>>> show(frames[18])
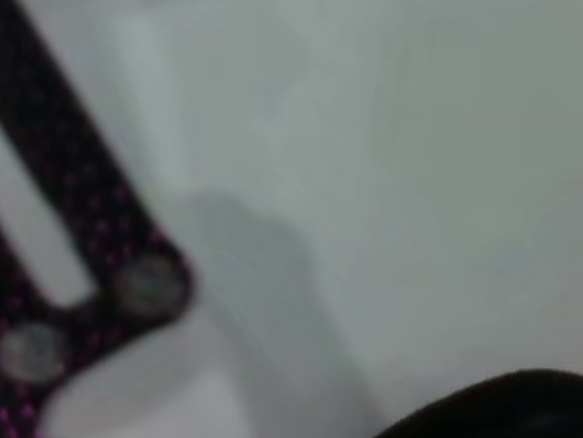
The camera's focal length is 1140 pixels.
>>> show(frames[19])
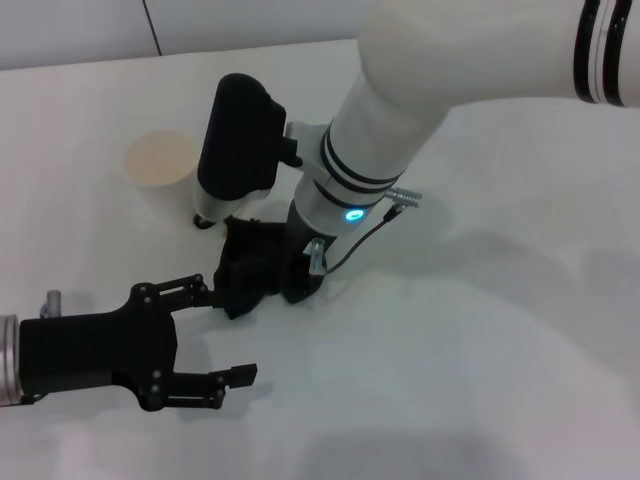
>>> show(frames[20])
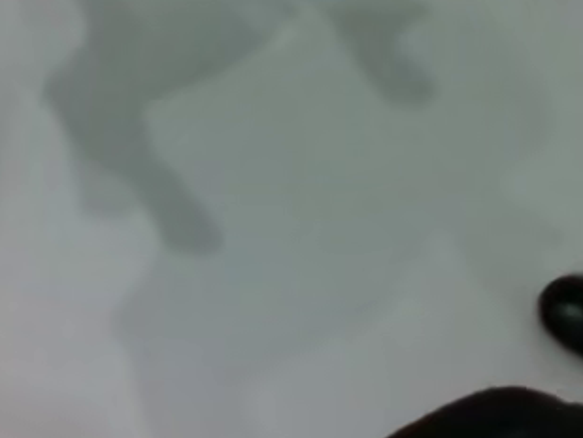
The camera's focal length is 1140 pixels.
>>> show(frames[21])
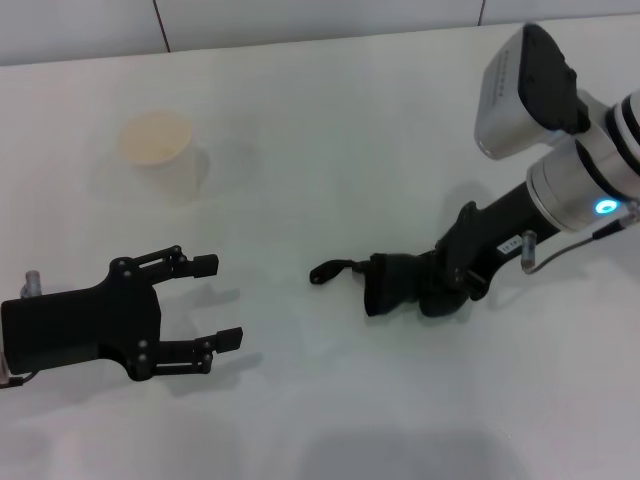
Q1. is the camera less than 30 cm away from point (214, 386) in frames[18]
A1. Yes.

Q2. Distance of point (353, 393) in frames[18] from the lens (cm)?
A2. Roughly 20.8 cm from the viewpoint.

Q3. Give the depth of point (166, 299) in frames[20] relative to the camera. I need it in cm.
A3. 29.8 cm from the camera.

